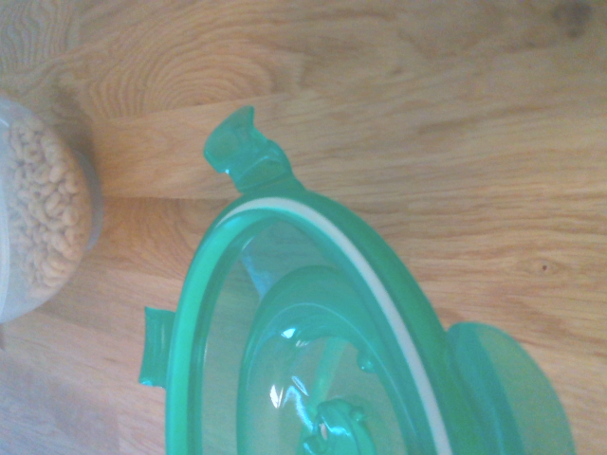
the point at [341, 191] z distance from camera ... 25.2 cm
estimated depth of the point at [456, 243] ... 21.9 cm
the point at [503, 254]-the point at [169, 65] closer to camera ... the point at [503, 254]
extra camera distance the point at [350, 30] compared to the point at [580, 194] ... 4.9 cm
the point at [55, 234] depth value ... 35.3 cm
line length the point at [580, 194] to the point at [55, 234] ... 29.3 cm
